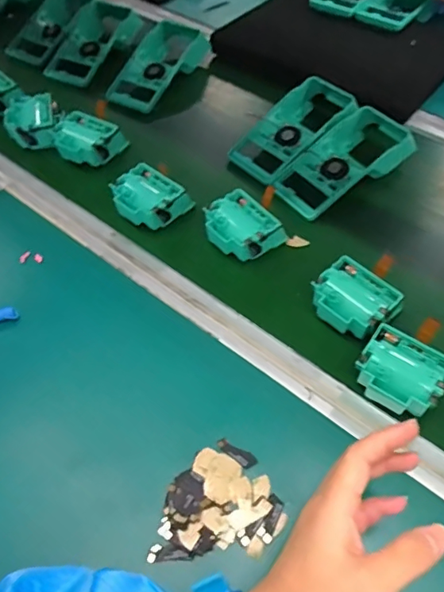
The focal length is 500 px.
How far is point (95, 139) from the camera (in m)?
0.67
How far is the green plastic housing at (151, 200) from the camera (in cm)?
60.1
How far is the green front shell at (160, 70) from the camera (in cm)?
80.0
